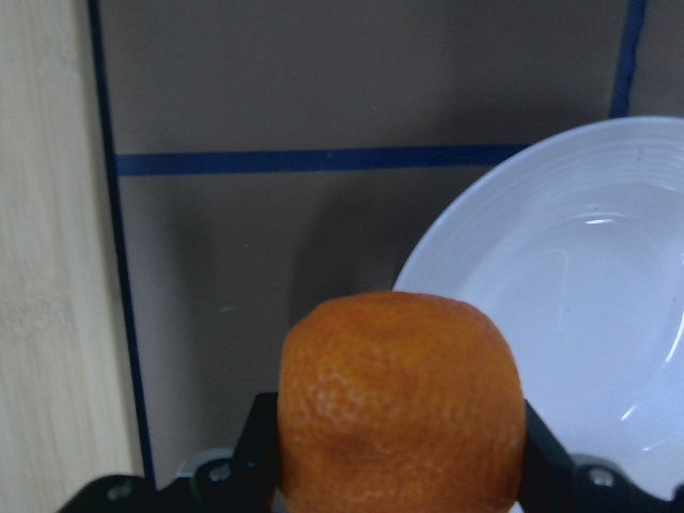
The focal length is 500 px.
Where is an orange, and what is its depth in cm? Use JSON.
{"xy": [398, 404], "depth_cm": 11.5}
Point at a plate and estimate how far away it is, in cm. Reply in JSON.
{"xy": [577, 290], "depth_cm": 25.2}
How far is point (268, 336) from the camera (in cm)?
25.3
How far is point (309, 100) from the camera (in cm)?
22.0
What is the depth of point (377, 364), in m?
0.120
